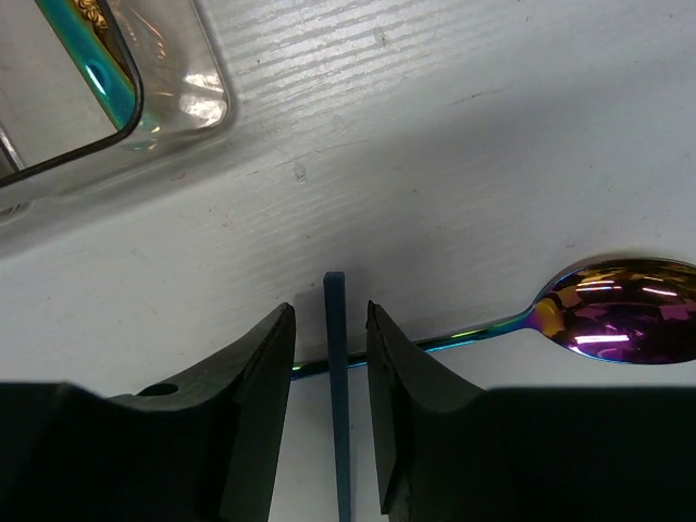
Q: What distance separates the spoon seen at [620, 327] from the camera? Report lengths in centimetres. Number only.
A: 13.1
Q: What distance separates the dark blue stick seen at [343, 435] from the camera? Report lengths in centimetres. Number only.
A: 17.2
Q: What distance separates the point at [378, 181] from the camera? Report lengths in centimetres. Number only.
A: 13.9
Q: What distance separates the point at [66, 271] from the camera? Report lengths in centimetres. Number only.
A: 15.3
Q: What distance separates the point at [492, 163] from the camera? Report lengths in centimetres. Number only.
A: 13.6
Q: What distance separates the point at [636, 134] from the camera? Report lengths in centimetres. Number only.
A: 13.1
